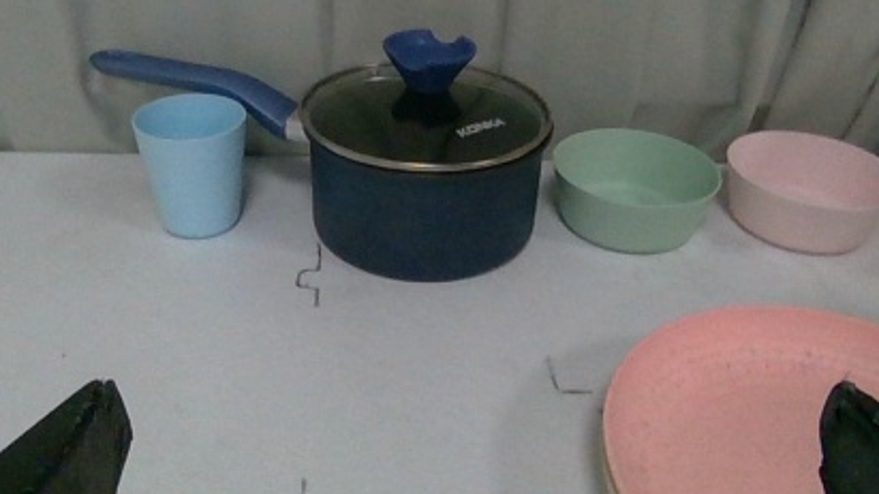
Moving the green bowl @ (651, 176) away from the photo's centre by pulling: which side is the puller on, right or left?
Right
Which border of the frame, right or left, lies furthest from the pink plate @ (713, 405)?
Left
